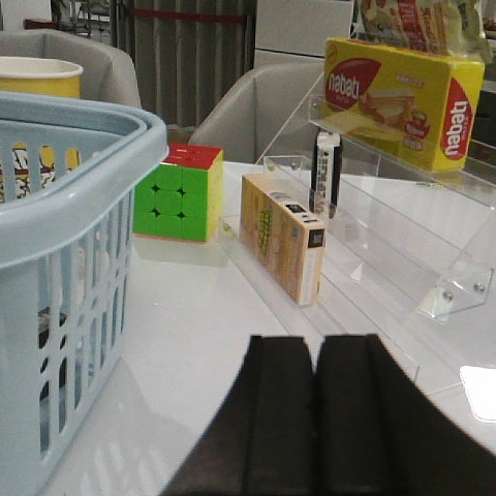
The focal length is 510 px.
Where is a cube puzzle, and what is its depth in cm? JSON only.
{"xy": [180, 190], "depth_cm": 57.2}
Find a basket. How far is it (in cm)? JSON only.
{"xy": [62, 207], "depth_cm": 20.4}
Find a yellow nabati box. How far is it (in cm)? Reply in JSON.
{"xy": [402, 98], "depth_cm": 45.3}
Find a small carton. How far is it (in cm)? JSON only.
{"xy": [280, 236], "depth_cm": 49.9}
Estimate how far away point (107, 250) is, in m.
0.315
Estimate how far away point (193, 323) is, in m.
0.454
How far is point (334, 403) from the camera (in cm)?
8.9
